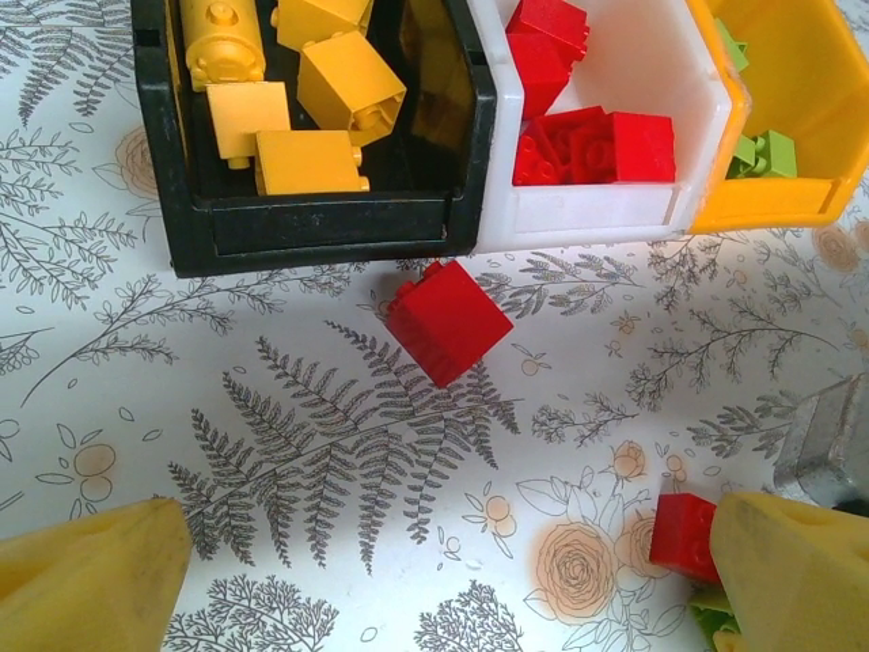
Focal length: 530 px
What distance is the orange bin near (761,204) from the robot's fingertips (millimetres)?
around 274 mm
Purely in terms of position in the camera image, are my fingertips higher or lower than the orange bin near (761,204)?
lower
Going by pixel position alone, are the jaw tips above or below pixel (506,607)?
above
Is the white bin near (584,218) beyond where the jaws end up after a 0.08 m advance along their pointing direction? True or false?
true
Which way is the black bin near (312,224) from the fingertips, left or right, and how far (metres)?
left 0.050 m
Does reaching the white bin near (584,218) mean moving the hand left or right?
right
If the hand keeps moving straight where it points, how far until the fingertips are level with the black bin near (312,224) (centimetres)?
around 12.7 cm
